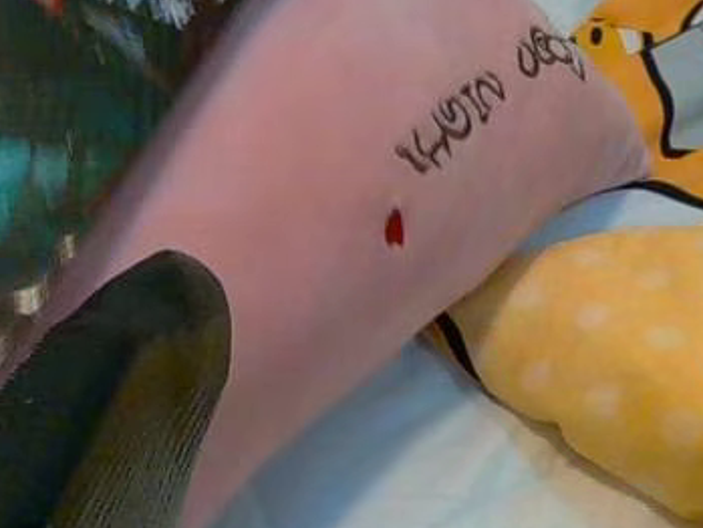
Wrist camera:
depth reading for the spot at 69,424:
2.7 in
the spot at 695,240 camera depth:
10.6 in
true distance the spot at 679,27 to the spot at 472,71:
9.7 in
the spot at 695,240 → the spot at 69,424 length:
9.6 in
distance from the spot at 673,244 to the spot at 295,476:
5.7 in
